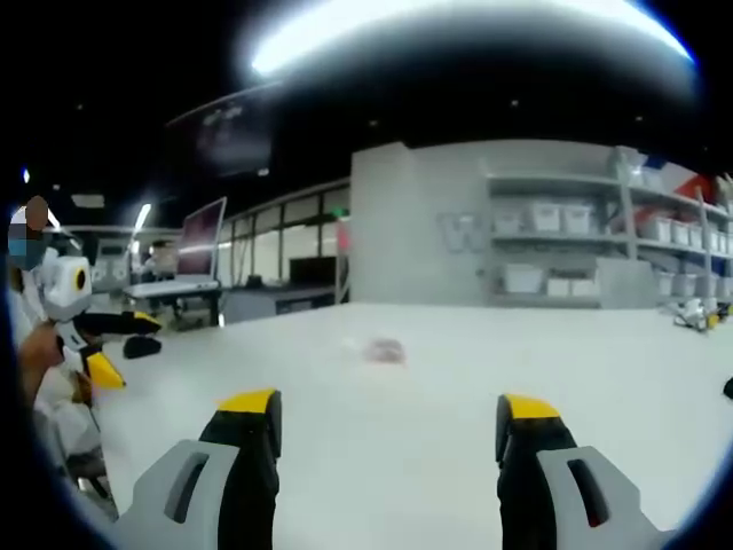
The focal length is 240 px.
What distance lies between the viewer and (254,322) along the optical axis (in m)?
0.729

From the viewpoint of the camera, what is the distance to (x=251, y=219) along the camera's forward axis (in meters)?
4.744

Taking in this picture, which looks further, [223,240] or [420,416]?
[223,240]

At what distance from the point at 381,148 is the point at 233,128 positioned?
10.548 feet

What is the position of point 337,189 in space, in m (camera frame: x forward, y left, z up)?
(3.974, 0.784, 1.662)

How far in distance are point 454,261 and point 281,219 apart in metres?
3.406

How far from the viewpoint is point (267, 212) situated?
4575mm

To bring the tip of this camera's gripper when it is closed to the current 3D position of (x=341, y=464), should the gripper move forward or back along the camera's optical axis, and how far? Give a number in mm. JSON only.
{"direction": "forward", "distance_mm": 28}

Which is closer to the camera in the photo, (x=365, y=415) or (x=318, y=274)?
(x=365, y=415)

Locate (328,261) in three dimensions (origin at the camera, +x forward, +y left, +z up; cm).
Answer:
(361.7, 81.9, 34.6)

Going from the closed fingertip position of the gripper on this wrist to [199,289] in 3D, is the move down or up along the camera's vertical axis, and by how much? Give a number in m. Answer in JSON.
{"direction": "up", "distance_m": 0.043}

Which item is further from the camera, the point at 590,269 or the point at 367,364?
the point at 590,269

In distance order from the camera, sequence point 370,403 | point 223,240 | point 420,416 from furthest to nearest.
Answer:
point 223,240 → point 370,403 → point 420,416

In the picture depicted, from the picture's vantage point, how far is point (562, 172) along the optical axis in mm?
2318

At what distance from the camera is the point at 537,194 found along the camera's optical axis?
2336 mm

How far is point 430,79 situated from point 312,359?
3001 mm

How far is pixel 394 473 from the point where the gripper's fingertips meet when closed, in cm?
9.2

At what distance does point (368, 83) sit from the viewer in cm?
208.0

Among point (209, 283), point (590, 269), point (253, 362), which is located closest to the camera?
point (253, 362)

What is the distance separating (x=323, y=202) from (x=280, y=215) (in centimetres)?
106.9

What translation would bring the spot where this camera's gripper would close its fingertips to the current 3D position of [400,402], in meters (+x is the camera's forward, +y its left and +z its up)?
(0.141, -0.011, -0.087)

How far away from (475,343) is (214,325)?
82.4 cm

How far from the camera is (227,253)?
196.06 inches

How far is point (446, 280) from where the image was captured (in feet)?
10.052

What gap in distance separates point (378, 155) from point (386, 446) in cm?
376.2

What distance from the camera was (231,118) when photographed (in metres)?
0.526

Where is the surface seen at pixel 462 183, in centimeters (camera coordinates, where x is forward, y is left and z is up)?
(295.1, -107.7, 135.7)
